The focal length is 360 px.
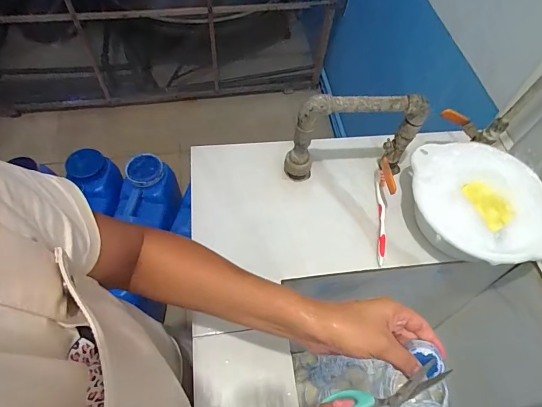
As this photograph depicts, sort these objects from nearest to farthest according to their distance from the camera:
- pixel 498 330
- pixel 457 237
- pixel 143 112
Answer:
pixel 457 237 < pixel 498 330 < pixel 143 112

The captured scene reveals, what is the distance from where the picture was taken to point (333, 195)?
0.62 metres

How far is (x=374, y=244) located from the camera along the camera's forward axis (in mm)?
569

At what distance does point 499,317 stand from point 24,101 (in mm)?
2200

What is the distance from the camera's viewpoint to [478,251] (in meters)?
0.48

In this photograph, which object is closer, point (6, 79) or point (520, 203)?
point (520, 203)

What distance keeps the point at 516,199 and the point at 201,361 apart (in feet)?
1.63

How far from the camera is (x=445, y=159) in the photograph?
0.56m

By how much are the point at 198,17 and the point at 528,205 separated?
1519 mm

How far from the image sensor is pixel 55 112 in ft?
6.06

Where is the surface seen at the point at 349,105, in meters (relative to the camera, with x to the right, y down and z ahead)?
(0.111, -0.138, 0.506)

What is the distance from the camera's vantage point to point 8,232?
8.35 inches

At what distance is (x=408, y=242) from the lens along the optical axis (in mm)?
578

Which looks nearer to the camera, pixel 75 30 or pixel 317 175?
pixel 317 175

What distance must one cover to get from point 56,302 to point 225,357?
294 mm

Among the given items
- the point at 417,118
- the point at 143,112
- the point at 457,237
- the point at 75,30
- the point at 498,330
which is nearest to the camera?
the point at 457,237

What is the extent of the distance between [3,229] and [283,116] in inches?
72.90

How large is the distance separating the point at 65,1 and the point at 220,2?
633mm

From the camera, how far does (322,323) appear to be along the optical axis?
334mm

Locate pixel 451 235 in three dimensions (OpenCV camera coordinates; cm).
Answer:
(24.3, 4.2, 48.2)

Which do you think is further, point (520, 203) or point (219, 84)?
point (219, 84)

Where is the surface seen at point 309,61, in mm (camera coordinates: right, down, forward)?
(243, -892, 2252)

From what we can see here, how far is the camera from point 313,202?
2.024ft
